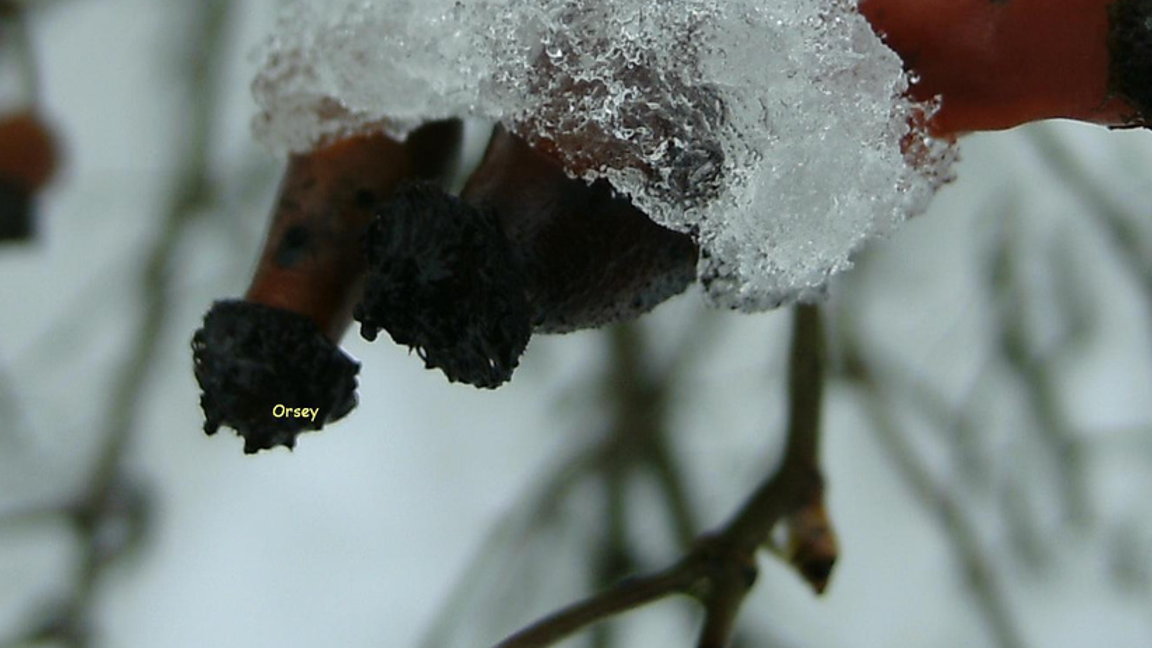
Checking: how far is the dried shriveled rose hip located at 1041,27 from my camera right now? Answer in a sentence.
It's about 0.092 meters away.
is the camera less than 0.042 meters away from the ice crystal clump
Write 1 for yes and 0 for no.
0
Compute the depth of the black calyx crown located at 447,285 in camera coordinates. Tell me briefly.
Estimated at 0.085 meters.
